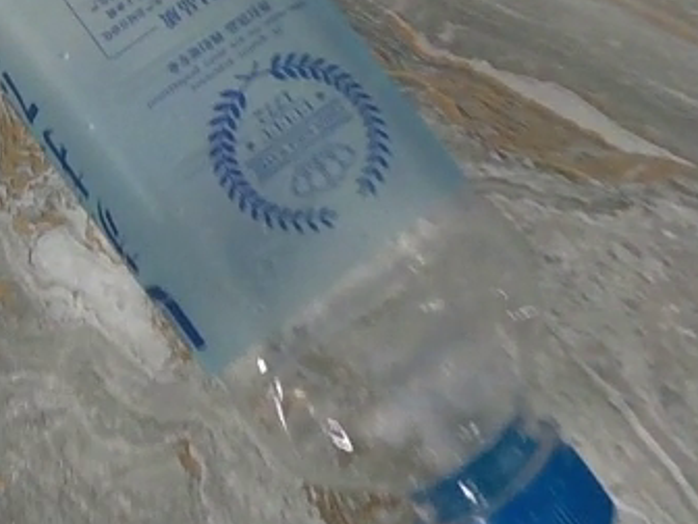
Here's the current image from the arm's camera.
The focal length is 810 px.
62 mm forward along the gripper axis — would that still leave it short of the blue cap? no
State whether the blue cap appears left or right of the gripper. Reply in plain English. Relative to my fingers, the blue cap is on my right.
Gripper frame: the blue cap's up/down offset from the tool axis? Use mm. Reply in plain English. Seen from the wrist camera, the blue cap sits off the gripper axis vertically, at 40 mm down.
